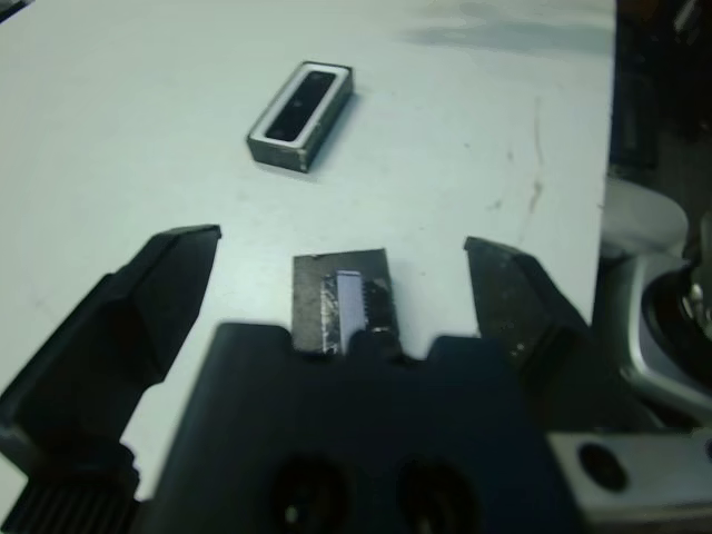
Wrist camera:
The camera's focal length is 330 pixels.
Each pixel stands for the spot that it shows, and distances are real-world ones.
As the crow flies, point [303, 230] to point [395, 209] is sixty-six millimetres.
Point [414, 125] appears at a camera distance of two hundred sixty-seven millimetres.
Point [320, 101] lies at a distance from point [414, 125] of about seventy-seven millimetres.
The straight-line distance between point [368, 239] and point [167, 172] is one hundred seventy-four millimetres.
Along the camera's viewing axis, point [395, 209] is two hundred twenty-eight millimetres out.
